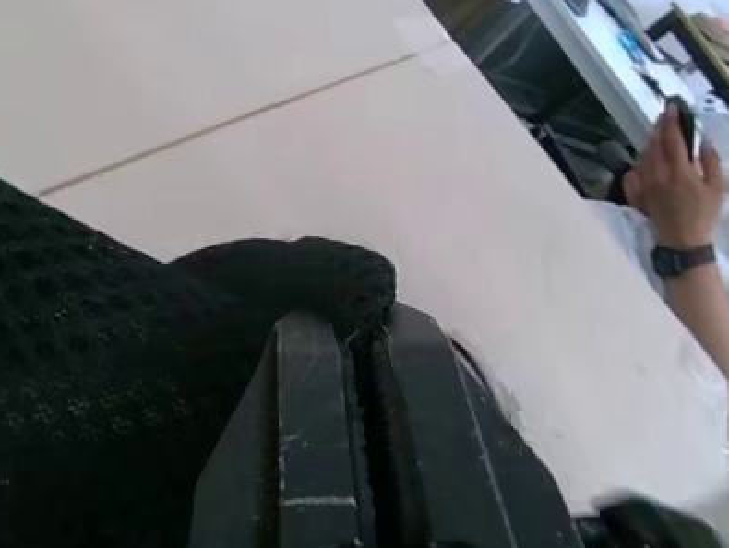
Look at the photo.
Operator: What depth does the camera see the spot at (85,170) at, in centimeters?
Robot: 25.6 cm
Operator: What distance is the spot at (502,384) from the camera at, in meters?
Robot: 0.388 m
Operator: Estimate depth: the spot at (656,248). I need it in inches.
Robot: 33.7 in
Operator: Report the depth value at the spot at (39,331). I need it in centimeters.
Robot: 9.2 cm
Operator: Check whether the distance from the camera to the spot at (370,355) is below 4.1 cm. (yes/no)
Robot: no
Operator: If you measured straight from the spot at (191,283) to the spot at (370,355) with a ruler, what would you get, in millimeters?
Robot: 39 mm
